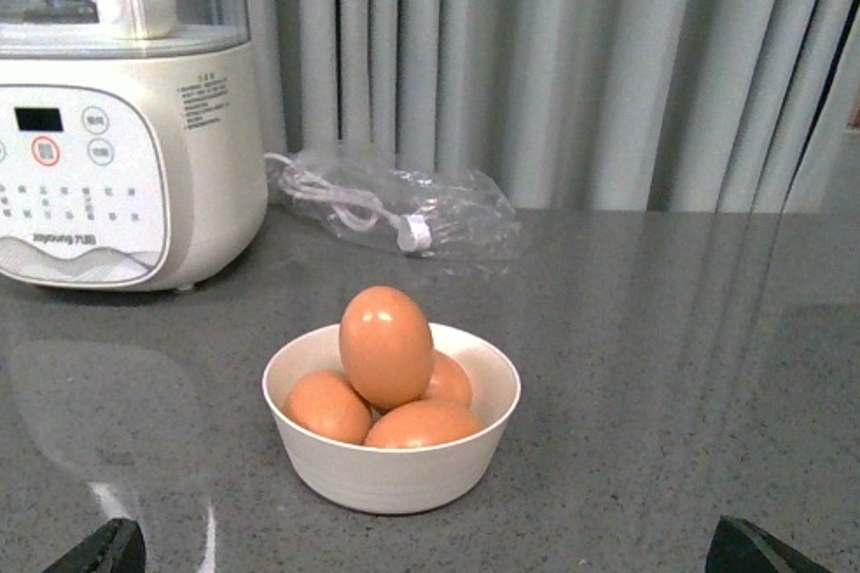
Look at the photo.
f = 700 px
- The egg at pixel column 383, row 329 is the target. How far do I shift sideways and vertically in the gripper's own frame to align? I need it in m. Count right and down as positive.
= 0.003, 0.061
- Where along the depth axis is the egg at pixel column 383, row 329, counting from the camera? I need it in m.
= 0.302
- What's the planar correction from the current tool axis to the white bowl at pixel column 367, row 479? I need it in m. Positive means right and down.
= -0.004, 0.110
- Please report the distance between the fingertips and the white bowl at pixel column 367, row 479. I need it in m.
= 0.190
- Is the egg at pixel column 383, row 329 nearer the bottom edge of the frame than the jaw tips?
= no
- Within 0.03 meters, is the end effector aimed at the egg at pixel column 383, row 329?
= no
